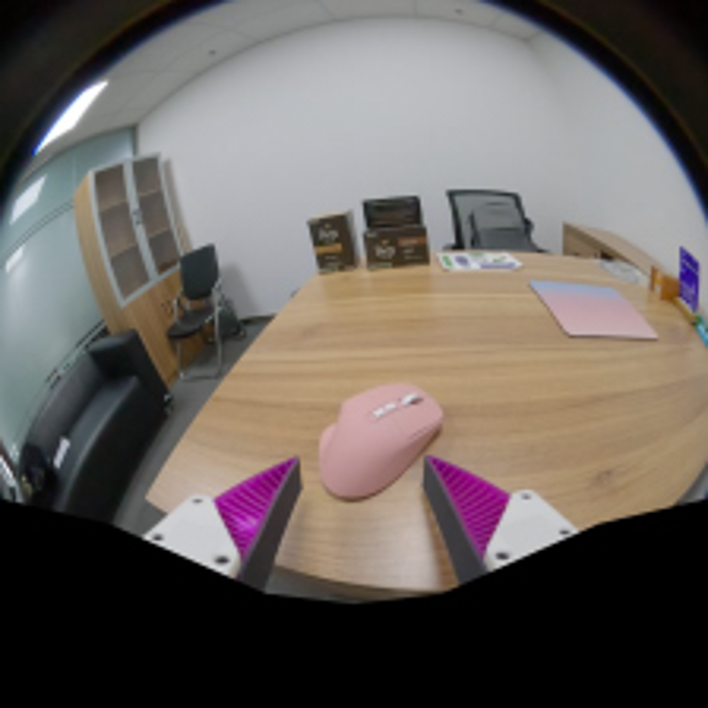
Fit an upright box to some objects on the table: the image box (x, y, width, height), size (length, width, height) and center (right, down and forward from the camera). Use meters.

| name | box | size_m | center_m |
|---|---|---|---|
| pink computer mouse | [319, 382, 123, 117] | [0.116, 0.072, 0.039] | [0.021, 0.071, 0.228] |

